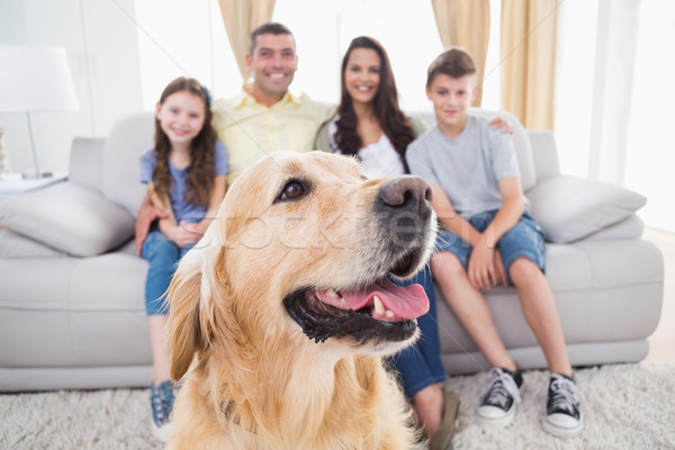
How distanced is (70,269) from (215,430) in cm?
108

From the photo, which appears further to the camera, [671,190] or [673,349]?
[671,190]

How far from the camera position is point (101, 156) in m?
2.32

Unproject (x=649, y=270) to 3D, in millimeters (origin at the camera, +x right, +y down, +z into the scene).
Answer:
(1167, 170, 1758)

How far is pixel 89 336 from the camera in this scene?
166cm

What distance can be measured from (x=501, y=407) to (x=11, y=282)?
173cm

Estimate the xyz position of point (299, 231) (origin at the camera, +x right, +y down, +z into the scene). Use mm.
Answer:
(-71, 12, 892)

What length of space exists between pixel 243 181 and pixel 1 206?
131 centimetres

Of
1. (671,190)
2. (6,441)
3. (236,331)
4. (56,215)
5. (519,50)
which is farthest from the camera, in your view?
(671,190)

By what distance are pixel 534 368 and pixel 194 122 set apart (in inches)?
63.8

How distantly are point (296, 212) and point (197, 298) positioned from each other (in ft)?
0.87

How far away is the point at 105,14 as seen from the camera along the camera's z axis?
4098 mm

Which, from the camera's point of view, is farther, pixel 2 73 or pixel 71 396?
pixel 2 73

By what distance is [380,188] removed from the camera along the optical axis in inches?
31.7

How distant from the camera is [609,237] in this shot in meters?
1.83

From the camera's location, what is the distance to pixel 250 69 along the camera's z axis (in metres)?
1.95

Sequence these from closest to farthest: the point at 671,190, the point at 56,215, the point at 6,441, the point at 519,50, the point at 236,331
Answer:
the point at 236,331, the point at 6,441, the point at 56,215, the point at 519,50, the point at 671,190

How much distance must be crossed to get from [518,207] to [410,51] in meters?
0.85

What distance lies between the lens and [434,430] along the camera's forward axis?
144 cm

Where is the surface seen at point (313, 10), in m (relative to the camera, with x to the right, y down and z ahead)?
(-0.12, -1.04, 2.28)

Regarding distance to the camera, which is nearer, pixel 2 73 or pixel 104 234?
pixel 104 234

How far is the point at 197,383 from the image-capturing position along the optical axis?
0.96 m

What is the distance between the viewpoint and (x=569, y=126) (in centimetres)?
355
